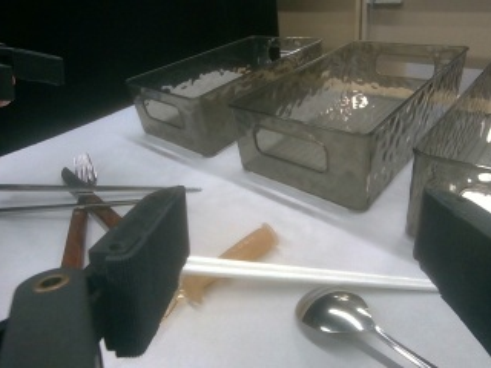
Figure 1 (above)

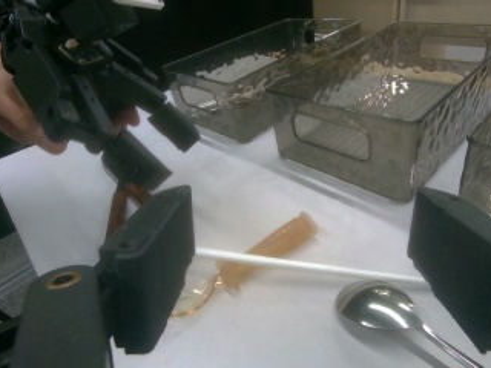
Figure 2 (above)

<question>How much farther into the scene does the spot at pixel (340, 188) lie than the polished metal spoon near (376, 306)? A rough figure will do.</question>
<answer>105 mm.</answer>
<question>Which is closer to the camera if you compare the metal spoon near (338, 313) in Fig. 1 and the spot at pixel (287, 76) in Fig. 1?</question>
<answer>The metal spoon near (338, 313) in Fig. 1.</answer>
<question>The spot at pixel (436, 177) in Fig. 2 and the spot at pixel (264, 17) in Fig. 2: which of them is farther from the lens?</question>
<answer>The spot at pixel (264, 17) in Fig. 2.</answer>
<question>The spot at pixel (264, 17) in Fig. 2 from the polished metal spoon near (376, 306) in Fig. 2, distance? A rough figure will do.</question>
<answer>1395 mm.</answer>
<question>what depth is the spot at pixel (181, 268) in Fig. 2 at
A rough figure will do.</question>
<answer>88 mm.</answer>
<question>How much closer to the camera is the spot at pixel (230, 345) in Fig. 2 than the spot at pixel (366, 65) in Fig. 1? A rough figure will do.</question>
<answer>268 mm.</answer>
